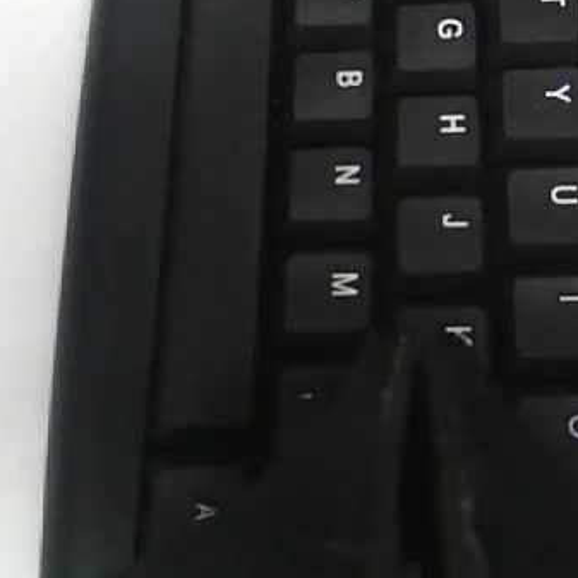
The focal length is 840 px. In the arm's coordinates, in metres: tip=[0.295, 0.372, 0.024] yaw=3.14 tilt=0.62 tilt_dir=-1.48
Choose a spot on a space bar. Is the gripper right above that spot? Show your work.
Space bar: at (218, 186)
Where the gripper would land: (418, 438)
Error right in the image ≈ -0.036 m
Error up in the image ≈ 0.043 m
Image right, in the arm's axes = (cos(yaw), sin(yaw)) = (cos(3.14), sin(3.14)) = (-1.000, 0.002)
Image up, in the arm's axes = (-sin(yaw), cos(yaw)) = (-0.002, -1.000)
Move = error right × image right + error up × image up = -0.036 × (-1.000, 0.002) + 0.043 × (-0.002, -1.000) = (0.036, -0.043) m
Target = tip + move = (0.295, 0.372) + (0.036, -0.043) = (0.331, 0.329) m
Length of the move = √(0.036² + (-0.043)²) = 0.056 m
Lined up (within 0.02 m)? 0.056 ≥ 0.02, so no
